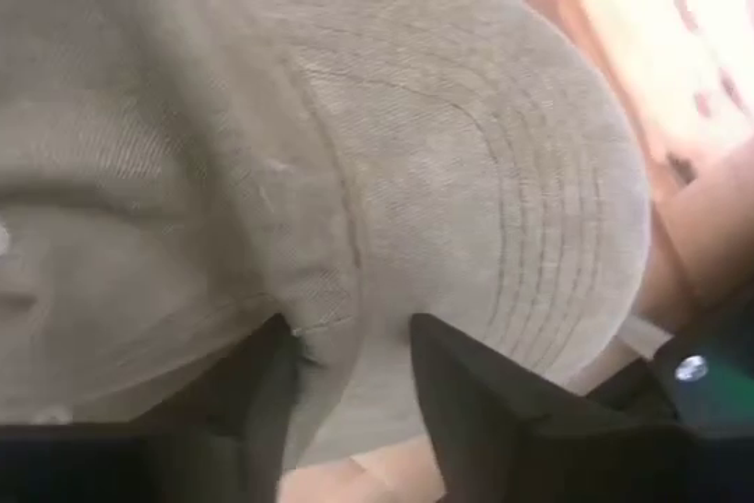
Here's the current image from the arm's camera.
how much further does the gripper need to advance to be level with the stitched brim at (528, 196)
Give it in inches.
Answer:
1.2
How big is the sideways gap from the hand to the stitched brim at (528, 196), and which way (inches)? Count right as positive.
Answer:
2.0
